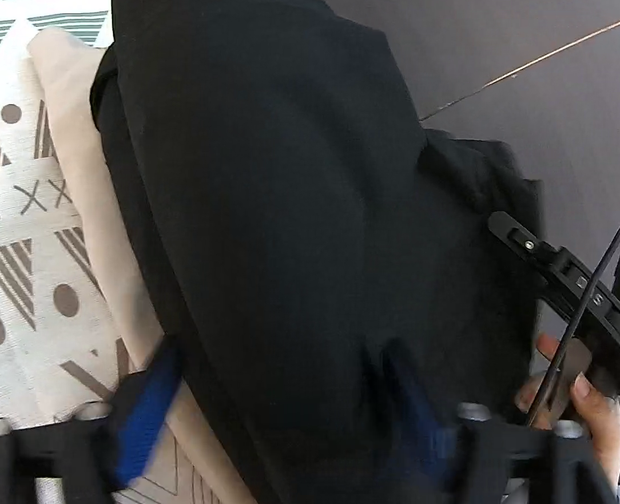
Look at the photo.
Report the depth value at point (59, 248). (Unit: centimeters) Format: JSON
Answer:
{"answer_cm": 14.9}
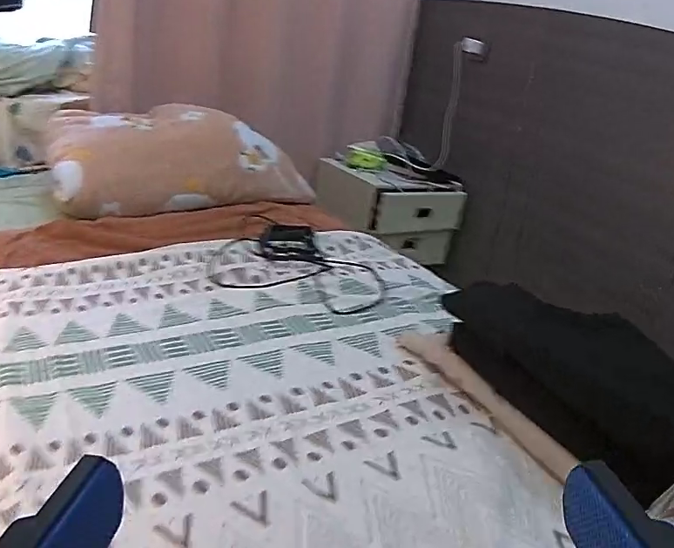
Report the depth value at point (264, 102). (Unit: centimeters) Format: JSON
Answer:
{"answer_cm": 177.2}
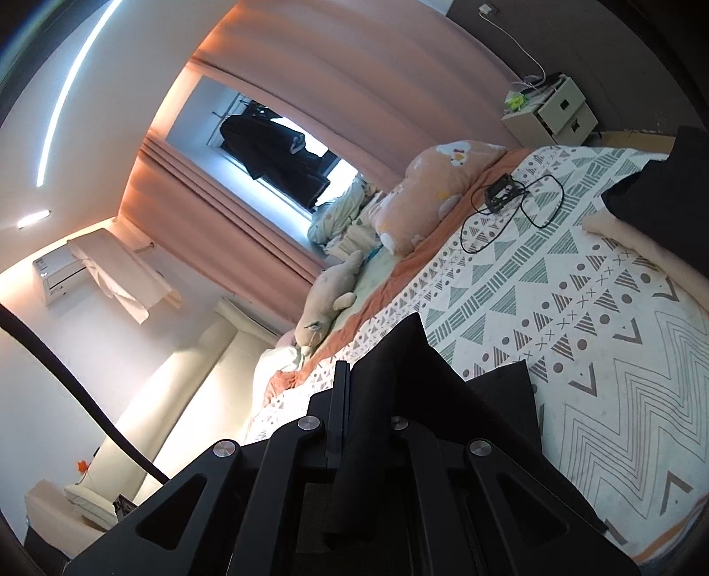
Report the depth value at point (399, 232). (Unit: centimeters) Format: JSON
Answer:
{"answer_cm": 103.5}
